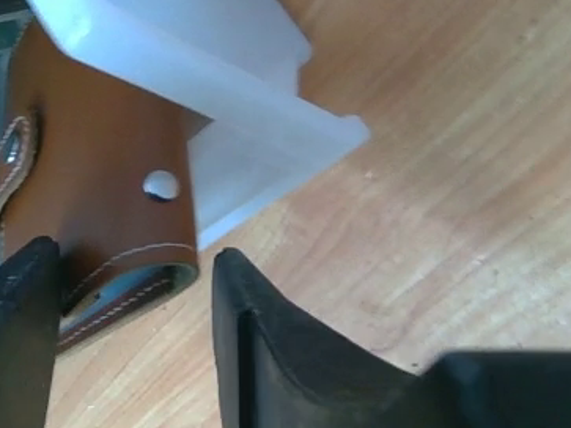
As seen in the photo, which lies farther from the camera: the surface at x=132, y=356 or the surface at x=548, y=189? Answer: The surface at x=132, y=356
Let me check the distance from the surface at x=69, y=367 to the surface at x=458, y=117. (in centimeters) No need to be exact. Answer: 19 centimeters
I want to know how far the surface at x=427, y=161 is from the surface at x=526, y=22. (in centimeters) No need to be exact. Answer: 4 centimeters
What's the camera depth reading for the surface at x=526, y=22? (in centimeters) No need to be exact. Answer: 15 centimeters
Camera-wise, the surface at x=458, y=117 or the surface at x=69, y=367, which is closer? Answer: The surface at x=458, y=117
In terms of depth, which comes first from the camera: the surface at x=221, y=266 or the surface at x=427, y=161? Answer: The surface at x=221, y=266
